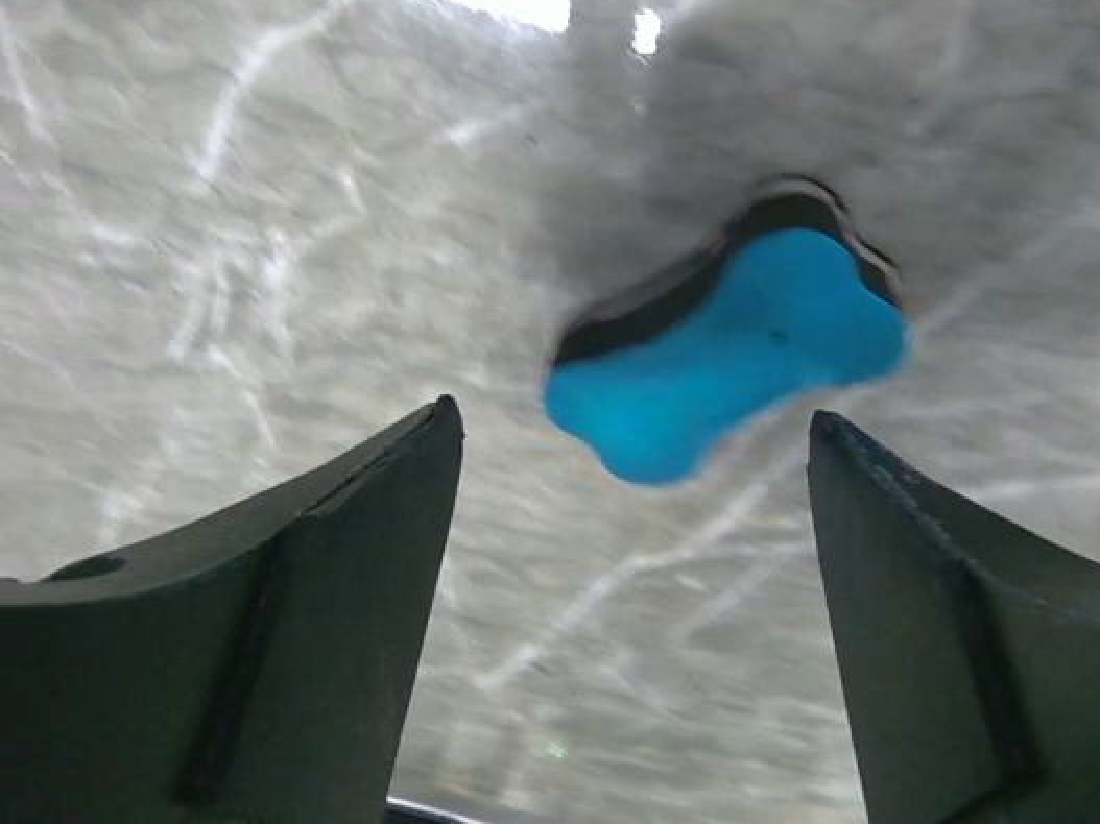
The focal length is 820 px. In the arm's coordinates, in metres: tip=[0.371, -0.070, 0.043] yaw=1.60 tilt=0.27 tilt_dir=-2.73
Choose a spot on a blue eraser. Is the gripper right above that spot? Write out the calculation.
Blue eraser: at (781, 311)
Where the gripper would land: (641, 385)
Gap right in the image: about 0.026 m
Gap up in the image: about 0.019 m
Image right, in the arm's axes = (cos(yaw), sin(yaw)) = (cos(1.60), sin(1.60)) = (-0.029, 1.000)
Image up, in the arm's axes = (-sin(yaw), cos(yaw)) = (-1.000, -0.029)
Move = gap right * image right + gap up * image up = 0.026 * (-0.029, 1.000) + 0.019 * (-1.000, -0.029) = (-0.020, 0.025) m
Target = tip + move = (0.371, -0.070) + (-0.020, 0.025) = (0.351, -0.045) m
Length of the move = sqrt((-0.020)^2 + 0.025^2) = 0.032 m
Lined up (within 0.02 m)? 0.032 >= 0.02, so no
